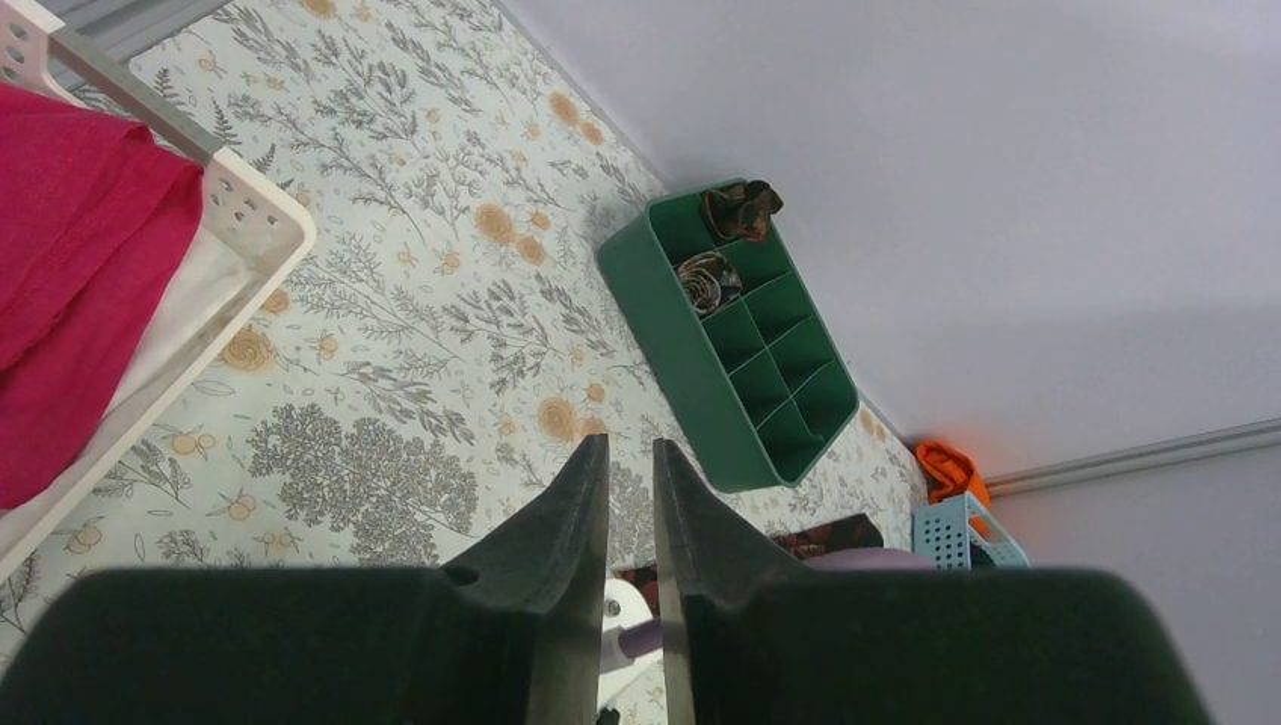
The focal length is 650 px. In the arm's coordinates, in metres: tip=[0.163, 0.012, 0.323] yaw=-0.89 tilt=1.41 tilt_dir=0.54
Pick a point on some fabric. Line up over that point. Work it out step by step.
Fabric: at (100, 195)
Spot straight below the gripper: (256, 599)
Offset right in the image ~ -0.131 m
Offset up in the image ~ 0.170 m
Image right, in the arm's axes = (cos(yaw), sin(yaw)) = (cos(-0.89), sin(-0.89)) = (0.629, -0.777)
Image up, in the arm's axes = (-sin(yaw), cos(yaw)) = (0.777, 0.629)
Move = offset right * image right + offset up * image up = -0.131 * (0.629, -0.777) + 0.170 * (0.777, 0.629) = (0.050, 0.209) m
New position = tip + move = (0.163, 0.012) + (0.050, 0.209) = (0.213, 0.221) m
Distance to move = sqrt(0.050**2 + 0.209**2) = 0.215 m
Lined up before the move (within 0.02 m)? 0.215 >= 0.02, so no
